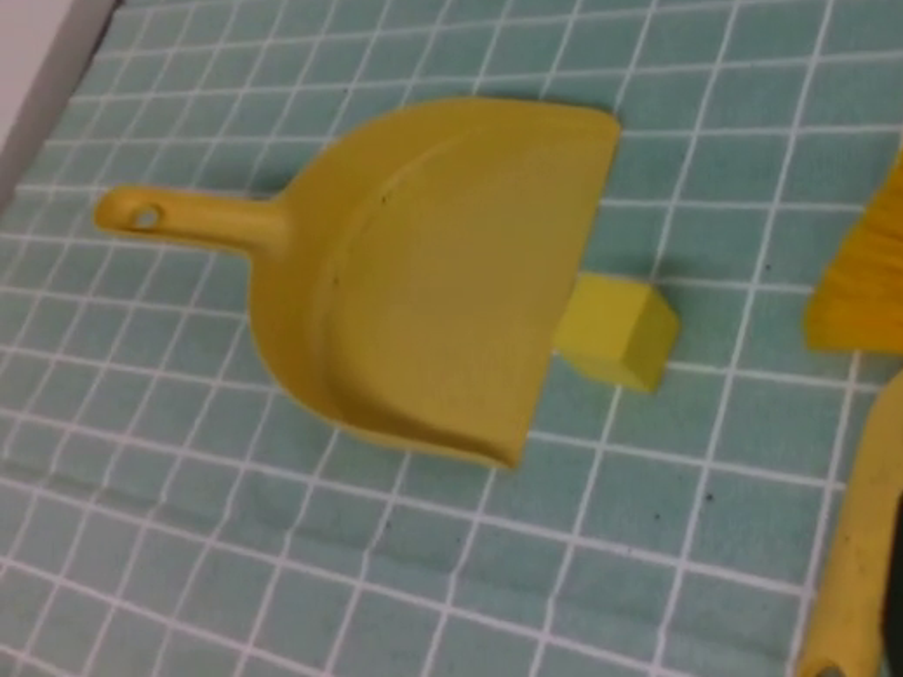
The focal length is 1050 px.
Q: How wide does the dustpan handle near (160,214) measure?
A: about 0.025 metres
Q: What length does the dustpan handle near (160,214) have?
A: about 0.096 metres
